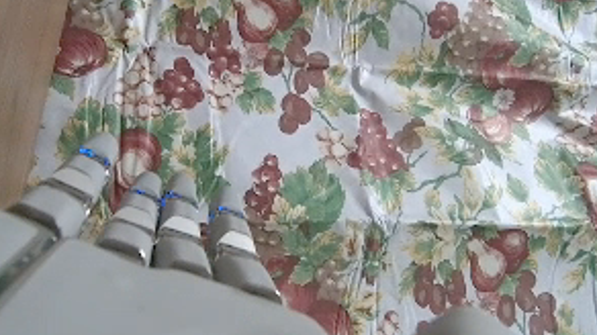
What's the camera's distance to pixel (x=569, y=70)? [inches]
26.2
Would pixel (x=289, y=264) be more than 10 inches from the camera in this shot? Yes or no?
Yes
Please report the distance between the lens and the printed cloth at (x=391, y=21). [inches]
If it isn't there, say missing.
24.1
